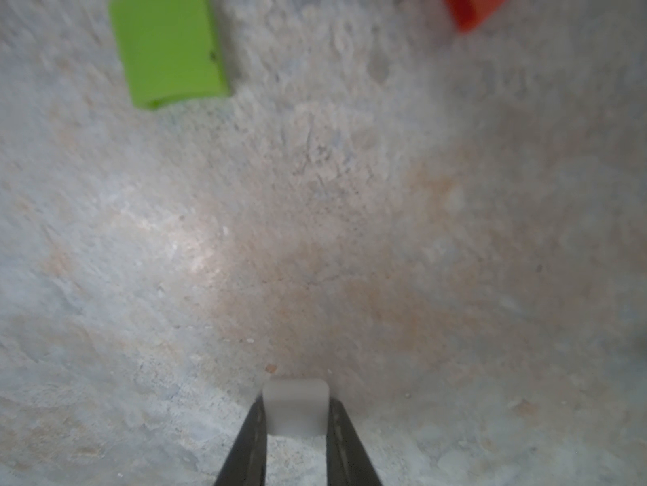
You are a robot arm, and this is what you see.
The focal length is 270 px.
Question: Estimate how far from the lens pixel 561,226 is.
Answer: It's 7.8 centimetres away.

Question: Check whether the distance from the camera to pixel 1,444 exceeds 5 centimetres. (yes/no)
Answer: yes

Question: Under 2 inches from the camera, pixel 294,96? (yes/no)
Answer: no

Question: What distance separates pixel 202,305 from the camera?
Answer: Roughly 7.7 centimetres.

